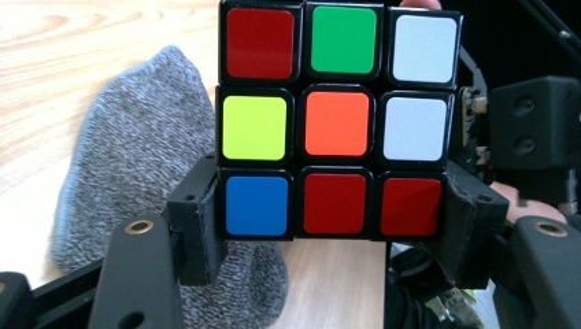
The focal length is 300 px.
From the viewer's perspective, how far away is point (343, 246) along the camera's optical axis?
0.894 ft

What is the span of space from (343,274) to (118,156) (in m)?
0.189

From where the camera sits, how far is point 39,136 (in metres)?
0.164

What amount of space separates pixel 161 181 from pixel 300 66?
131 millimetres

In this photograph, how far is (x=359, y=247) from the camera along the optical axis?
28.6 centimetres

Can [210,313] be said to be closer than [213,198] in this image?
No

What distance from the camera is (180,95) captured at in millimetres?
230

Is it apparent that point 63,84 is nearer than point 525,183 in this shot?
No

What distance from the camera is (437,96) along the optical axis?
7.9 cm

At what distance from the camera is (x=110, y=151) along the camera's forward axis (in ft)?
0.564

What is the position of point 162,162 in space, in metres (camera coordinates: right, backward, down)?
(-0.078, -0.184, -0.001)

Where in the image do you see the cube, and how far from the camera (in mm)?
(335,119), 80 mm

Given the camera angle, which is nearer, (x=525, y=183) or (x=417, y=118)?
(x=417, y=118)

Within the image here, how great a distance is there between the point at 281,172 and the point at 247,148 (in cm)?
1.1

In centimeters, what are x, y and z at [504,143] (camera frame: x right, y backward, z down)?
(11.4, -15.6, -1.1)

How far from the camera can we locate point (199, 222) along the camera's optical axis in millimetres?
73

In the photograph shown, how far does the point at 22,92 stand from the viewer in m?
0.174

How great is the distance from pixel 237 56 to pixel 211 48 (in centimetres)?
30.6
